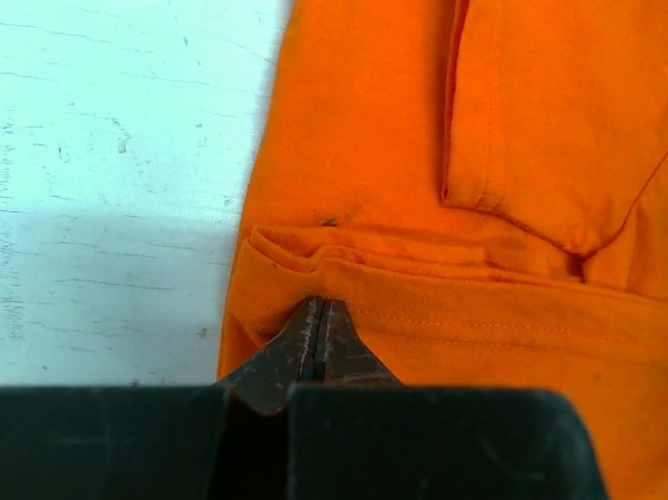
Guess how far the surface at (28, 86) is from the lens.
14 centimetres.

What's the straight distance from the surface at (604, 288) over to the surface at (132, 307)?
16 centimetres.

What's the distance from my viewpoint to the surface at (611, 307)?
16 centimetres.

Depth check: which is nearer the camera, the surface at (31, 203) or the surface at (604, 288)?
The surface at (31, 203).

Now find how far the surface at (31, 203) is from the surface at (28, 86).
4 centimetres.

